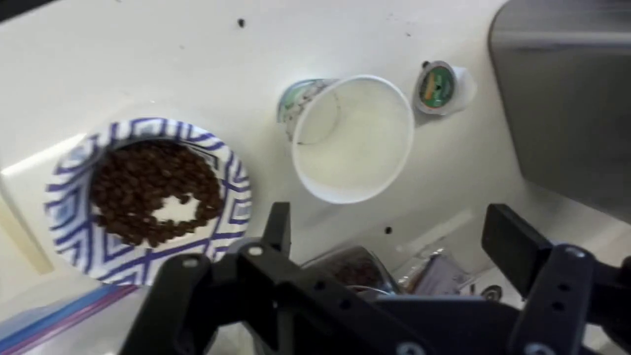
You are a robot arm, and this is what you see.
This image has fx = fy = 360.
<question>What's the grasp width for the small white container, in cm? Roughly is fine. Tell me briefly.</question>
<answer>About 5 cm, judging by the image.</answer>
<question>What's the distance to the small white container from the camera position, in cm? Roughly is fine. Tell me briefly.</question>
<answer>34 cm.</answer>
